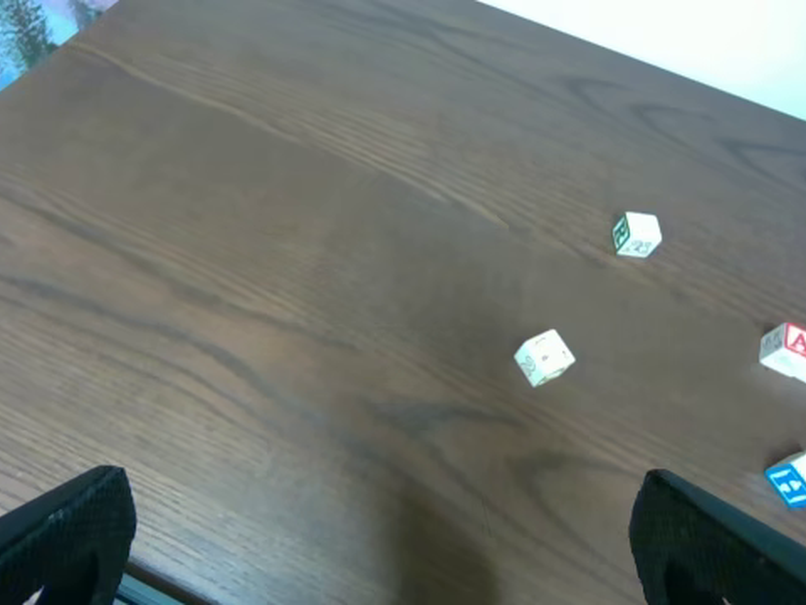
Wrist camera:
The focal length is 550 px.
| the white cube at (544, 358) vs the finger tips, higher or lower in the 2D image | Higher |
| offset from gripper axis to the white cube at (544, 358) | 13.0 centimetres to the right, 15.5 centimetres down |
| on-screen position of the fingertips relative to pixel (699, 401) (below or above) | Below |
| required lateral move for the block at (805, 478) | Right |
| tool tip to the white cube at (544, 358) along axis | 29.3 centimetres |
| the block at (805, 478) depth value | 39.6 centimetres |
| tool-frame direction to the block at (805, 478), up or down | Down |
